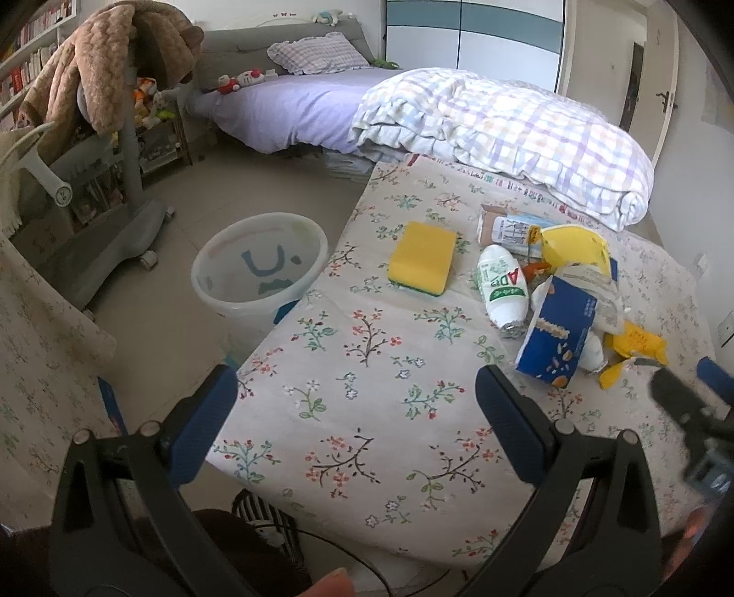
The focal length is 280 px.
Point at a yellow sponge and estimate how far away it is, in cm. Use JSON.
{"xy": [421, 257], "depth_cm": 27.9}
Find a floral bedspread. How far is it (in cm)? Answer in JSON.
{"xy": [355, 425], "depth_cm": 19.8}
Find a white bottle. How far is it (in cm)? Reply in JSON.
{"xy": [503, 287], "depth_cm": 26.3}
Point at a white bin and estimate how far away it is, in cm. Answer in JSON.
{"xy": [253, 272], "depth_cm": 45.6}
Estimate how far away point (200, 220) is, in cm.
93.4
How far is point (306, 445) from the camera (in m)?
0.186
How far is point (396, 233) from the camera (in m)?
0.351
